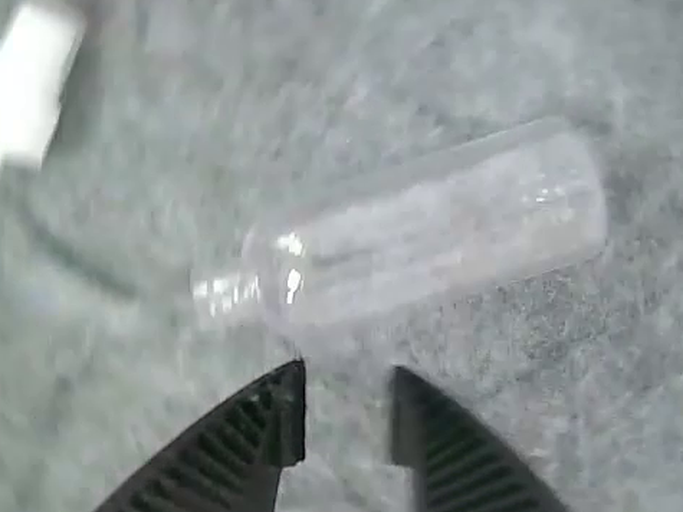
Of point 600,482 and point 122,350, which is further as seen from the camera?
point 600,482

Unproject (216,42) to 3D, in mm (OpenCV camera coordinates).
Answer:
(-38, -66, 205)

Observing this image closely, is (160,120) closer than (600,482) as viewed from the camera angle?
Yes

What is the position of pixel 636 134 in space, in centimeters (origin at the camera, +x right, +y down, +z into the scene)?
(10.3, -4.2, 22.5)

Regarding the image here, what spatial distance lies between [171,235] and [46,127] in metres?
0.046

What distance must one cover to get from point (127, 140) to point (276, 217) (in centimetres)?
5.1

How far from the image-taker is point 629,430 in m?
0.230

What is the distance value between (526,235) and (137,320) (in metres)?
0.131

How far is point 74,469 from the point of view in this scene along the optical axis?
0.688 ft

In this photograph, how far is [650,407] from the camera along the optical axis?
0.231 metres

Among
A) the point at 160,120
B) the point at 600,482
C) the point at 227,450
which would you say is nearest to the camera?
the point at 227,450

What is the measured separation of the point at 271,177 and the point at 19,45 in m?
0.078

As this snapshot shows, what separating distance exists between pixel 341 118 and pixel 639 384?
0.142 metres

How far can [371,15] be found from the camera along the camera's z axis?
0.210m

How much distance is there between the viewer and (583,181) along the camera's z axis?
222 millimetres

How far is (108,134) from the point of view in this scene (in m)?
0.203

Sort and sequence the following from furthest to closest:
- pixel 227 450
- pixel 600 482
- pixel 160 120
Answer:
pixel 600 482 > pixel 160 120 > pixel 227 450

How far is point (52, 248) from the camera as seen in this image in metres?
0.203

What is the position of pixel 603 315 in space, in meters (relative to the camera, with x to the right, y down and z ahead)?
(0.093, 0.021, 0.226)

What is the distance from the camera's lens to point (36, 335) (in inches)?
8.07

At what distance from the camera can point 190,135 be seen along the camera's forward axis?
0.206 metres

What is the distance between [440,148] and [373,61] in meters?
0.035

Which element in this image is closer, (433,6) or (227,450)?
(227,450)
